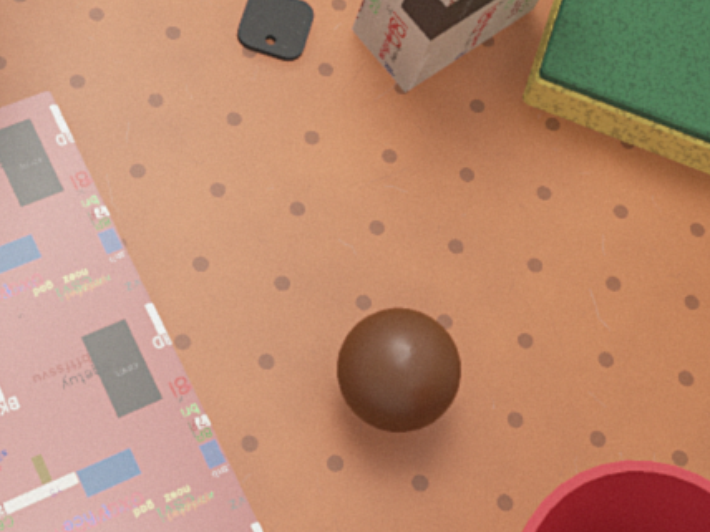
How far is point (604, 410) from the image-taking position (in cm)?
52.1

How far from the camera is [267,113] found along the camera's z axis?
537 mm

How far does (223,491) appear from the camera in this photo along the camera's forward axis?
468mm

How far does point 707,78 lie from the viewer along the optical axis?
547 millimetres

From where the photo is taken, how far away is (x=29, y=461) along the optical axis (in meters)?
0.459

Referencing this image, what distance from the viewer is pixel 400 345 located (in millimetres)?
472

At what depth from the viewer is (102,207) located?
0.493 metres
